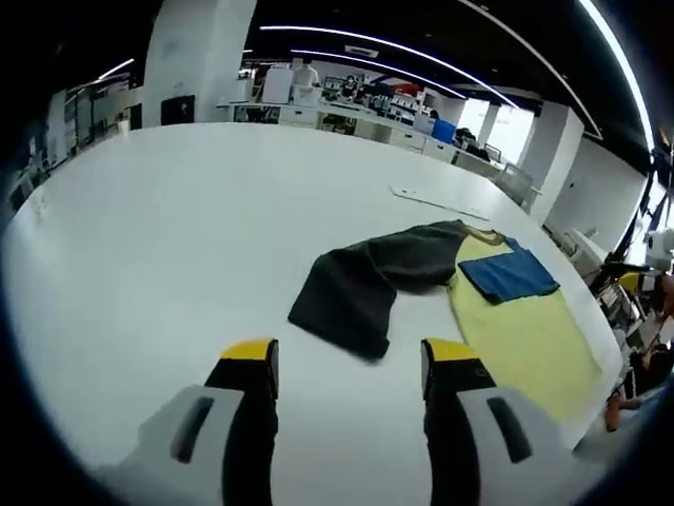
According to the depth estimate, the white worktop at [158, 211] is 11.2 in from the camera.
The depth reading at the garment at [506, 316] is 9.7 in.
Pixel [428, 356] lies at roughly 3.5 in from the camera.
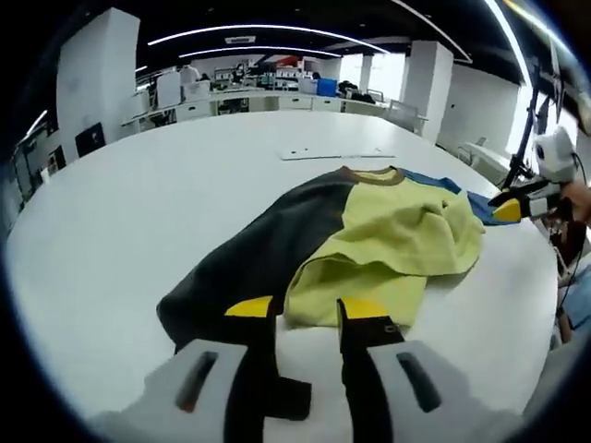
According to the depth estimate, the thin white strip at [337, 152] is 16.0 in from the camera.
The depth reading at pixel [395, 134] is 25.7 in.
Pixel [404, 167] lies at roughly 15.3 in from the camera.
